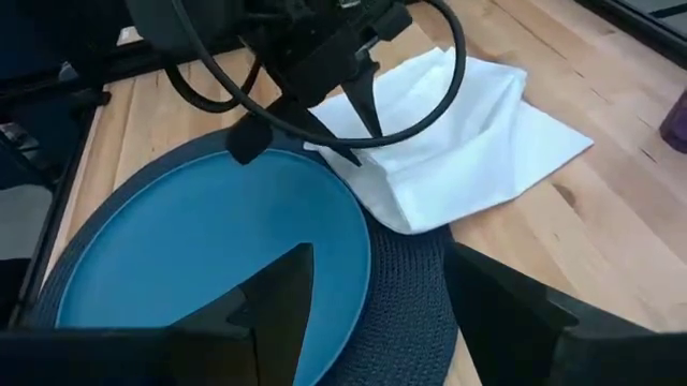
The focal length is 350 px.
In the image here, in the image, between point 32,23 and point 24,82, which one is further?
point 24,82

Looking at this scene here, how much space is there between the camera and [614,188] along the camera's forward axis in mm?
317

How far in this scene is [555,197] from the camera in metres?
0.319

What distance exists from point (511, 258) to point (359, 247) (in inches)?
5.01

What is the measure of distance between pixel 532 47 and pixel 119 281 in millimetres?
553

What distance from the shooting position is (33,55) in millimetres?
524

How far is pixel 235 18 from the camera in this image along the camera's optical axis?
0.210 metres

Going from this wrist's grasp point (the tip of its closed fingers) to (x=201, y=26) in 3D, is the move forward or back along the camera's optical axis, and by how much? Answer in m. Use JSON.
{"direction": "forward", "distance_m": 0.081}

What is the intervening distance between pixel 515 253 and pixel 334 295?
155 millimetres

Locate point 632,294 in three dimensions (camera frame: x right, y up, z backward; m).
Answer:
(0.217, -0.075, -0.260)

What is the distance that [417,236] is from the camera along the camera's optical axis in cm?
30.8

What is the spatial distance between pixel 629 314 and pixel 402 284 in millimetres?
165

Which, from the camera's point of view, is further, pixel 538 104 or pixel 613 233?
pixel 538 104

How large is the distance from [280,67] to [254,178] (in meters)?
0.140

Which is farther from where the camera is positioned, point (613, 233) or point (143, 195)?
point (143, 195)

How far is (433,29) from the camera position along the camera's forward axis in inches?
20.36

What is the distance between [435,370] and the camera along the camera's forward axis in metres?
0.242

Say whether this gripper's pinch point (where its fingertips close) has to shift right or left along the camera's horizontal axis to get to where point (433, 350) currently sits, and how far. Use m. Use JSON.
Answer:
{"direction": "right", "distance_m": 0.053}

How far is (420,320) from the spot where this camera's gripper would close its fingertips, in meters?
0.178

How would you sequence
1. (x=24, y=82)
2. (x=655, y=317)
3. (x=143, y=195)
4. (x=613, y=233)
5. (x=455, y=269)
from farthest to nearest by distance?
(x=24, y=82) > (x=143, y=195) > (x=613, y=233) > (x=655, y=317) > (x=455, y=269)

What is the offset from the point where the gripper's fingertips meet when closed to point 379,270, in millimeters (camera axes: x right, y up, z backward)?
(18, -45, -184)

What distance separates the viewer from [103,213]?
1.222 ft

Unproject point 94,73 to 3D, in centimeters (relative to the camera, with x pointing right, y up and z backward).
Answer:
(-38.6, 18.8, -53.2)

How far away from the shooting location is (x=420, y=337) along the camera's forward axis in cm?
25.6

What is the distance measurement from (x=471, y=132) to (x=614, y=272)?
7.20 inches

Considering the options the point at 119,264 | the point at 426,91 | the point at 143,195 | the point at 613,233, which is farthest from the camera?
the point at 426,91

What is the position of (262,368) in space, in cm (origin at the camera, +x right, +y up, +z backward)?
(-1.4, -3.0, -6.1)
